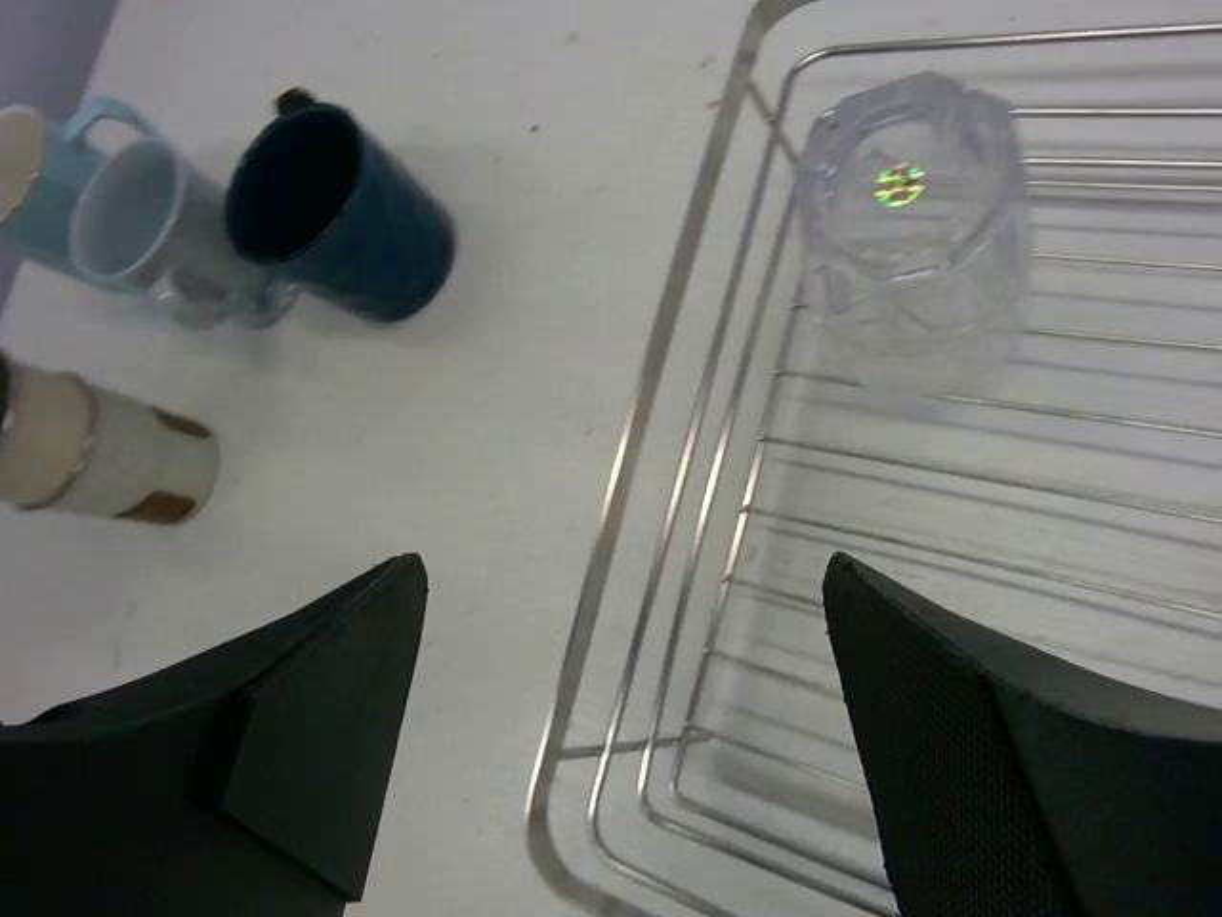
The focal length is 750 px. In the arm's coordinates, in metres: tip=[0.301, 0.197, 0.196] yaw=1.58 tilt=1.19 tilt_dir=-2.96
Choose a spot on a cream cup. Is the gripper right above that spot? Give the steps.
Cream cup: pixel (94, 453)
Going straight down, the gripper lands at: (794, 624)
Gap right in the image ≈ -0.344 m
Gap up in the image ≈ 0.090 m
Image right, in the arm's axes = (cos(yaw), sin(yaw)) = (cos(1.58), sin(1.58)) = (-0.009, 1.000)
Image up, in the arm's axes = (-sin(yaw), cos(yaw)) = (-1.000, -0.009)
Move = gap right × image right + gap up × image up = -0.344 × (-0.009, 1.000) + 0.090 × (-1.000, -0.009) = (-0.087, -0.345) m
New position = tip + move = (0.301, 0.197) + (-0.087, -0.345) = (0.214, -0.148) m
Distance to move = √((-0.087)² + (-0.345)²) = 0.356 m
Lined up (within 0.02 m)? 0.356 ≥ 0.02, so no
